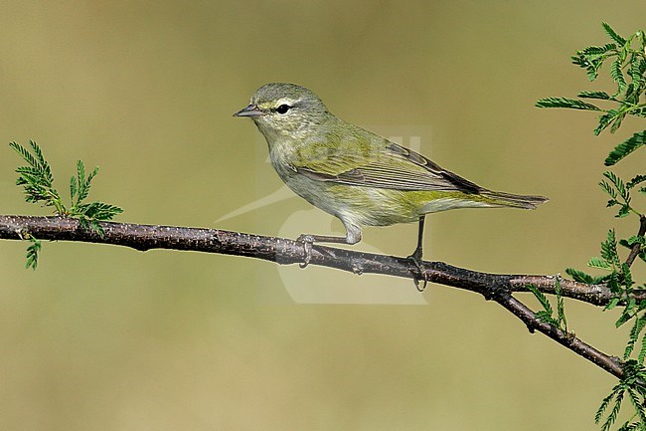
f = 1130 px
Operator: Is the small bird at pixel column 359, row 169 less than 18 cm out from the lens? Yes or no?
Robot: No.
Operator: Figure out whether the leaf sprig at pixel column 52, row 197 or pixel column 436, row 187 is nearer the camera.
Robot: The leaf sprig at pixel column 52, row 197.
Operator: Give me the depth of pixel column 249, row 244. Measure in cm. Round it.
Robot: Close to 35 cm.
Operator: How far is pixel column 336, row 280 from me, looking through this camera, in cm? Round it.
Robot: About 50 cm from the camera.
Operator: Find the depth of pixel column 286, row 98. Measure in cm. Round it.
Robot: It's about 41 cm away.
